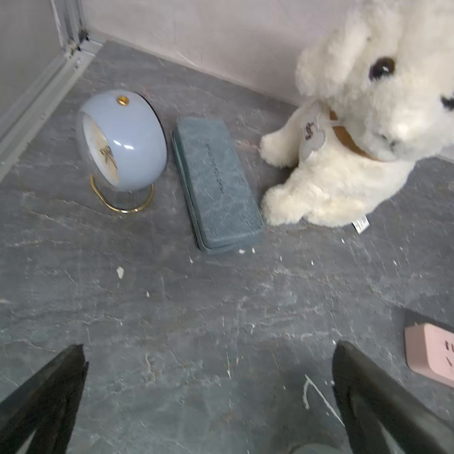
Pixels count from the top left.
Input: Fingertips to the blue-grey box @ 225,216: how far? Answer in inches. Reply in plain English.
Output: The gap from the gripper tips to the blue-grey box @ 225,216 is around 6.9 inches.
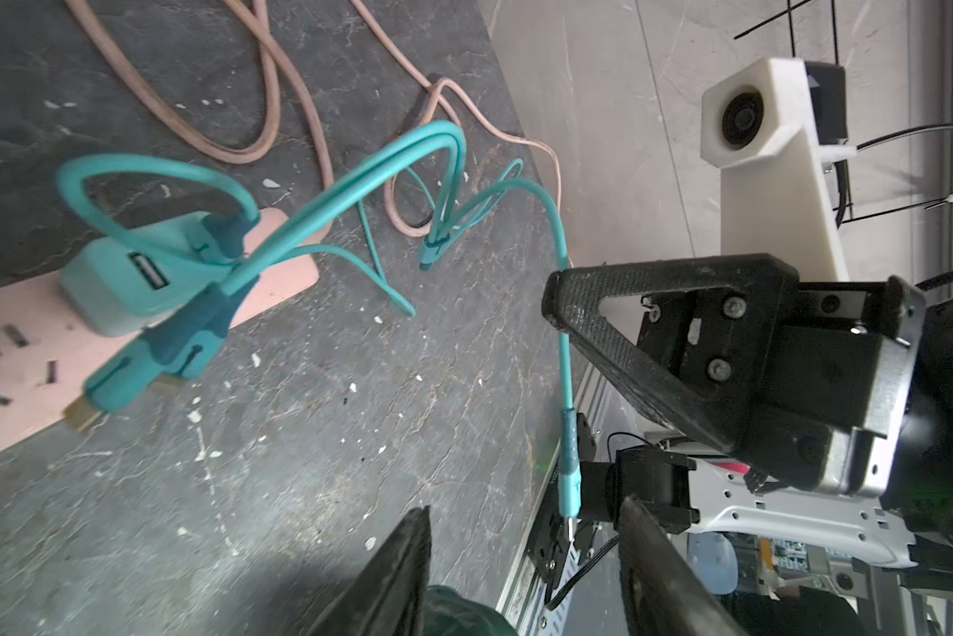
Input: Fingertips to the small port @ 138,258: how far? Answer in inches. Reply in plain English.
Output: The gap from the gripper tips to the small port @ 138,258 is around 5.7 inches.
